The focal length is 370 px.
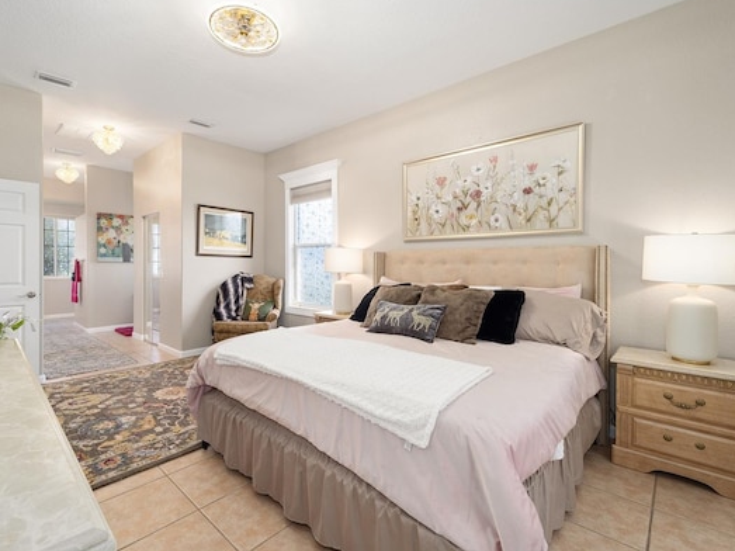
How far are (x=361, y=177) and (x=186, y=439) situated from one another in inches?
119

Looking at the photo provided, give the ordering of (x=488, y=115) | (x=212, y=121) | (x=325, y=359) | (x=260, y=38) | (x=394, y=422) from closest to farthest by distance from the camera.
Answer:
(x=394, y=422) < (x=325, y=359) < (x=260, y=38) < (x=488, y=115) < (x=212, y=121)

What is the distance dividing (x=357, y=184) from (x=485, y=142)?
146 cm

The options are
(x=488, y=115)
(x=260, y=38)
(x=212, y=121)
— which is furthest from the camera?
(x=212, y=121)

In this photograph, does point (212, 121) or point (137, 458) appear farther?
point (212, 121)

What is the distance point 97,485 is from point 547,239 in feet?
11.1

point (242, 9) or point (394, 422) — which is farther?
point (242, 9)

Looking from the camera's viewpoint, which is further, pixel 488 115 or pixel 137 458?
pixel 488 115

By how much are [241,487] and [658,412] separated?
2.38 metres

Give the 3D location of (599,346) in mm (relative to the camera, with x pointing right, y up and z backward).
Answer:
(1453, -446, -2470)

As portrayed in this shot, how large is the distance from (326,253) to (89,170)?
16.2 feet

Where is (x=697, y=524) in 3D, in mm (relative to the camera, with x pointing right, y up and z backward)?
(1525, -1160, -1879)

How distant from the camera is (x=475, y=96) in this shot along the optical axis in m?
3.27

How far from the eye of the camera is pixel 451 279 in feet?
10.9

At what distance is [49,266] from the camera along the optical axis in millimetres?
7118

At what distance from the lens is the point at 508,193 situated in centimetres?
310

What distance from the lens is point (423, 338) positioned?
2.44m

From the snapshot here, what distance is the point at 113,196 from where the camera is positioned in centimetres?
611

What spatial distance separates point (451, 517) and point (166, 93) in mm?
3988

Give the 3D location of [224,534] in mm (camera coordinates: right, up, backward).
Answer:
(-661, -1184, -1646)

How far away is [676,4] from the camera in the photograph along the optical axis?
247 cm

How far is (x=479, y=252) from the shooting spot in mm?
3194

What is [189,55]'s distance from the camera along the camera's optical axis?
108 inches
